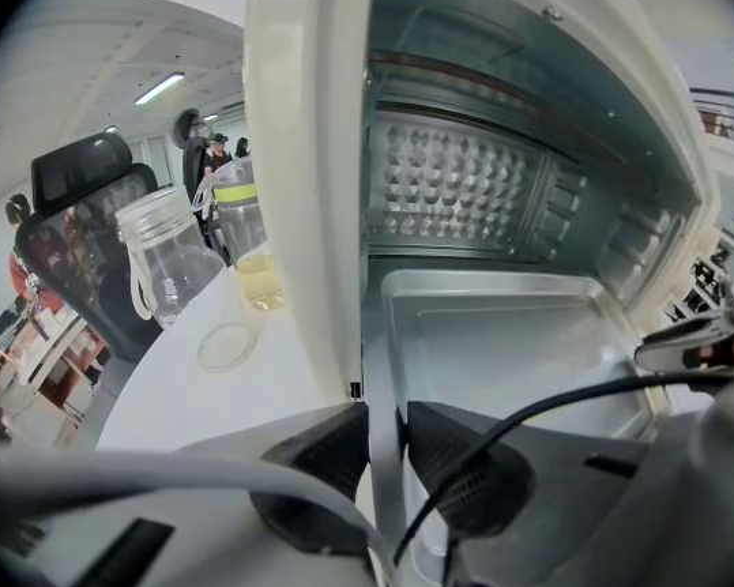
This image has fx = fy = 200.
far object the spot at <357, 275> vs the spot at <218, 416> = The spot at <218, 416>.
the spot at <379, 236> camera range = 33 centimetres.
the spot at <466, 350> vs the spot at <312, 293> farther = The spot at <466, 350>.
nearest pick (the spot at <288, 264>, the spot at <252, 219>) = The spot at <288, 264>.
